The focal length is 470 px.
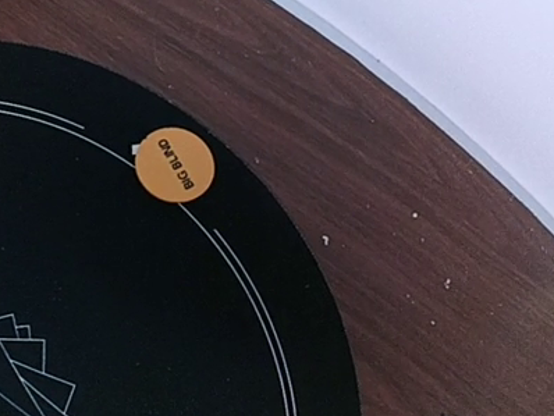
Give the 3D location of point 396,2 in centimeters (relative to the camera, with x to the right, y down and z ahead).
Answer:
(10.1, -16.8, 35.8)

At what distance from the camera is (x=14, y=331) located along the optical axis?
0.696 ft

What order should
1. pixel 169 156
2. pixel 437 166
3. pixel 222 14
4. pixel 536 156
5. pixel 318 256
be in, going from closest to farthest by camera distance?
pixel 169 156 < pixel 318 256 < pixel 222 14 < pixel 437 166 < pixel 536 156

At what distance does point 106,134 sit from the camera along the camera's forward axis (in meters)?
0.269

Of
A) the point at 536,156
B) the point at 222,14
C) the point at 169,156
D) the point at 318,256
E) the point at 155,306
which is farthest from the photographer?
the point at 536,156

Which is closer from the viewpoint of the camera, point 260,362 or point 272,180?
point 260,362

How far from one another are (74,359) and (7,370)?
0.037 metres

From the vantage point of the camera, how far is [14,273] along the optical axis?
22.2cm

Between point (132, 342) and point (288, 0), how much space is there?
309mm

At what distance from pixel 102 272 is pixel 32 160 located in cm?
7.7

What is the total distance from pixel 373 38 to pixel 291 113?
13.0 centimetres

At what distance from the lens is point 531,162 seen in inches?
16.83

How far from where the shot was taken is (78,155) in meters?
0.257

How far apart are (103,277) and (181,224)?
0.182 feet

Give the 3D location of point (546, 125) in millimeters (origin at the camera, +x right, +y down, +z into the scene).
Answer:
(252, -74, 387)

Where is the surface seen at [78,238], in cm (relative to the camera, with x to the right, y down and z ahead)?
(-10.8, 1.7, 24.3)

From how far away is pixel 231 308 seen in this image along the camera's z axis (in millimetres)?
269

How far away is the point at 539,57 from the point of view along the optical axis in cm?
33.9

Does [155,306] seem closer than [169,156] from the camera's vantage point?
Yes

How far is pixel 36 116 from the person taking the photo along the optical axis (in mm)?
253

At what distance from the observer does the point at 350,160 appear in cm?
34.4

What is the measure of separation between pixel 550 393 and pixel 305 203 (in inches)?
11.81

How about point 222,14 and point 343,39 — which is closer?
point 222,14
